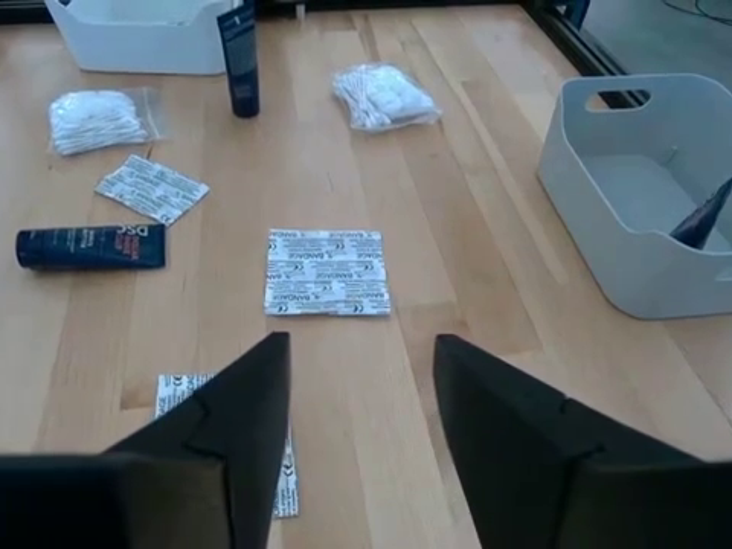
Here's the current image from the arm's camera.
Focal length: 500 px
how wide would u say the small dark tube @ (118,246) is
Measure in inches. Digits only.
1.2
